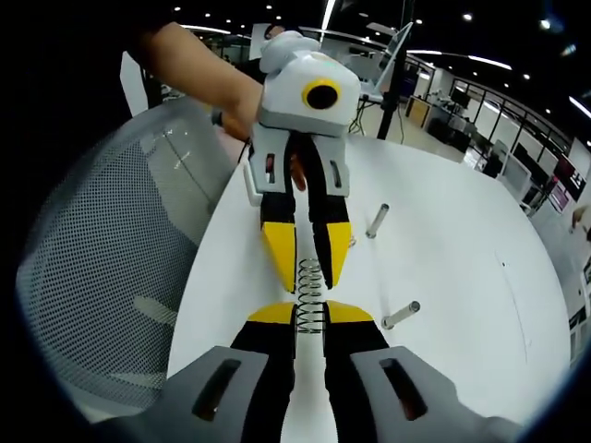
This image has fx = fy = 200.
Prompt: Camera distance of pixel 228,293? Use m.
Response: Close to 0.191 meters.

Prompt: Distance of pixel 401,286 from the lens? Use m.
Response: That's 0.219 meters.

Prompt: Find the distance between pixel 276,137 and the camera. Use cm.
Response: Depth: 14.7 centimeters.

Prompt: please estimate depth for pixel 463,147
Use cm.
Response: About 336.2 centimeters.

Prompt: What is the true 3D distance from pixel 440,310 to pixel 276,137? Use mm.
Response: Straight line: 284 millimeters.

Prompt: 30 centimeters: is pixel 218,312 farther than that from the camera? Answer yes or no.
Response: No.

